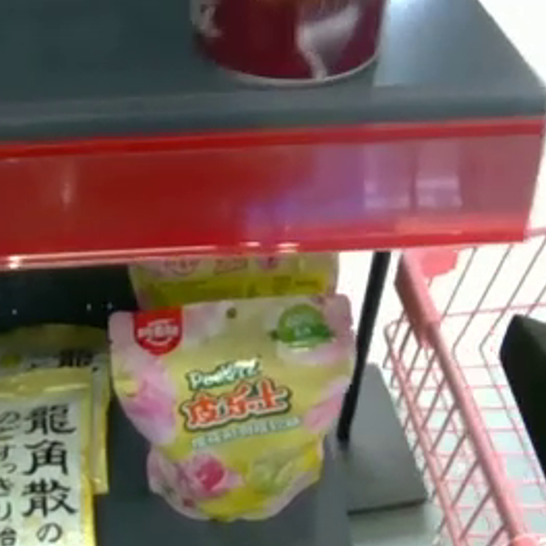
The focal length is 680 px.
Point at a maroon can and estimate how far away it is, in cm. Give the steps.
Position in the image: (286, 29)
Opposite edges: (199, 36), (379, 36)
Size in the image = 379 − 199 = 180 px
True size ≈ 5.7 cm
Depth = focal length × true size ÷ size in the image = 680 × 5.7 ÷ 180 = 21.5 cm
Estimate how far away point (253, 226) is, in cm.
21.7
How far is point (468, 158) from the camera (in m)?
0.211
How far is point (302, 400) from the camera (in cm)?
48.6
